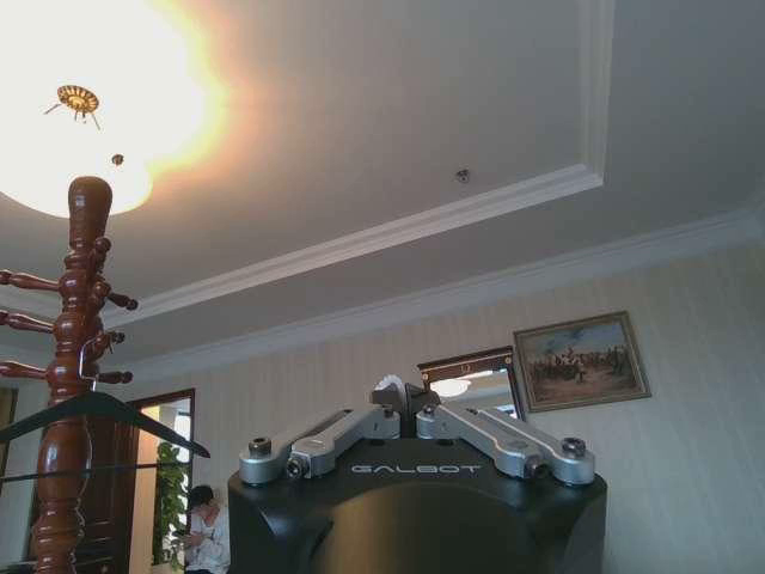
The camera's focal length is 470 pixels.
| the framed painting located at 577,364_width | 0.78 metres |
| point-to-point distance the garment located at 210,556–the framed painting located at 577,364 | 3.25 metres |
